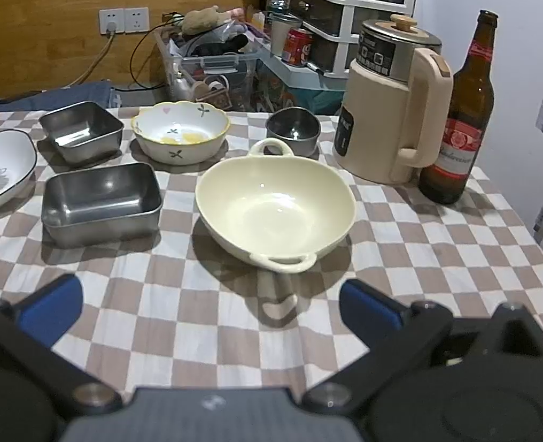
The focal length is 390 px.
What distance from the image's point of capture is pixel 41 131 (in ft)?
1.957

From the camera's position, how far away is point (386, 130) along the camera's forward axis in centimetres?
55.3

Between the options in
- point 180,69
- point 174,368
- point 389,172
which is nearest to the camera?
point 174,368

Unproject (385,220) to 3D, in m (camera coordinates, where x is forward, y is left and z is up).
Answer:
(0.521, -0.154, -0.001)

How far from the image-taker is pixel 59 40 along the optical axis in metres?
1.140

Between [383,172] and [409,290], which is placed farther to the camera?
[383,172]

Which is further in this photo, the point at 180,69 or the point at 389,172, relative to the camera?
the point at 180,69

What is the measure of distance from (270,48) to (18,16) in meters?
0.890

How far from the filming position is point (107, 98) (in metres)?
1.044

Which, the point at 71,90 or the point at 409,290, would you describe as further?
the point at 71,90

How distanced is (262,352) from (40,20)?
1.328 m

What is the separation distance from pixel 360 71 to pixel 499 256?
1.086 feet

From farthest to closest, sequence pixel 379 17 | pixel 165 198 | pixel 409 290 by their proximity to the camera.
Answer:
pixel 379 17
pixel 165 198
pixel 409 290

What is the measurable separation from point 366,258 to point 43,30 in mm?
1299

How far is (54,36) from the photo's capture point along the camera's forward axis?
1.123 meters

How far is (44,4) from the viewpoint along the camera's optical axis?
1037 millimetres

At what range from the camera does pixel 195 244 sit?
0.449m

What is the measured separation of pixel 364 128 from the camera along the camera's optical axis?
0.572 m

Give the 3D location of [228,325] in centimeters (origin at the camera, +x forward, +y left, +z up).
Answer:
(37.3, 3.9, -10.1)

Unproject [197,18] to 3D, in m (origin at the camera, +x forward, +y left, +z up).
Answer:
(1.095, 0.214, 0.622)

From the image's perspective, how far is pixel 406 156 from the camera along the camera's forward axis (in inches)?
21.33

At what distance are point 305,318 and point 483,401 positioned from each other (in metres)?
0.341

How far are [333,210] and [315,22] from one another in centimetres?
64.2
